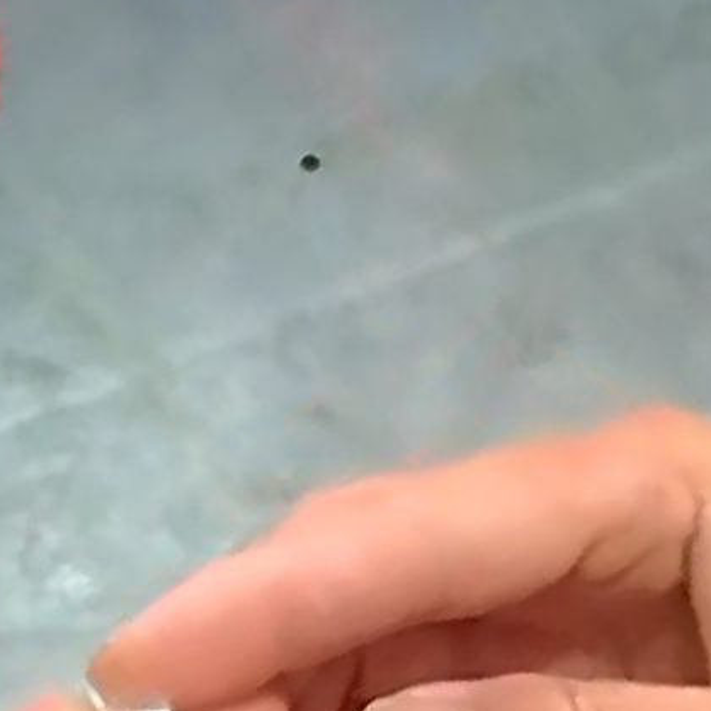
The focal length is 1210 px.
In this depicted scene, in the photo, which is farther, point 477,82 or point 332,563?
point 477,82

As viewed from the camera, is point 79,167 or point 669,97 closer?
point 79,167

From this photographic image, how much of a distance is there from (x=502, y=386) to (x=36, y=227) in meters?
0.160

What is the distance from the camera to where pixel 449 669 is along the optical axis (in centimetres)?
19.1

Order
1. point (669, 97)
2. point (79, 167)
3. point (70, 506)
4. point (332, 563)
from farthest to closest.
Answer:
point (669, 97) > point (79, 167) > point (70, 506) > point (332, 563)

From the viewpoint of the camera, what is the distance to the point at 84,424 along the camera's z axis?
0.357 m

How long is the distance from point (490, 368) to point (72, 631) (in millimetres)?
149

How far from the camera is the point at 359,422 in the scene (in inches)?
14.51

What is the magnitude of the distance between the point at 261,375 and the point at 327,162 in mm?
86

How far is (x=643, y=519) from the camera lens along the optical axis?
167mm

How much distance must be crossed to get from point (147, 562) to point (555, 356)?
0.143 meters

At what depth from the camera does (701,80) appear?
44.9 cm

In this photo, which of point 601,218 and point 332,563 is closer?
point 332,563

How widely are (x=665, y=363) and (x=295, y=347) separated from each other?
117mm

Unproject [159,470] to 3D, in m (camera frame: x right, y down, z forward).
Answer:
(-0.058, 0.034, 0.354)

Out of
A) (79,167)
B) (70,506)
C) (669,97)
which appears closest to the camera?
(70,506)

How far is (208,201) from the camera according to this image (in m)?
0.401

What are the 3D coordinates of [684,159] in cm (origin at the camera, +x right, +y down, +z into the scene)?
(11.2, -6.8, 43.0)

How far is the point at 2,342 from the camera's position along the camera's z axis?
370 mm

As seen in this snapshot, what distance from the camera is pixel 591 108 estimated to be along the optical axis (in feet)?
1.448

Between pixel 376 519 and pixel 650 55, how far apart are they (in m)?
0.340

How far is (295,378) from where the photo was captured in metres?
0.377

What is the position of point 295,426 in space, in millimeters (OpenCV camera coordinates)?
(-19, 21, 367)
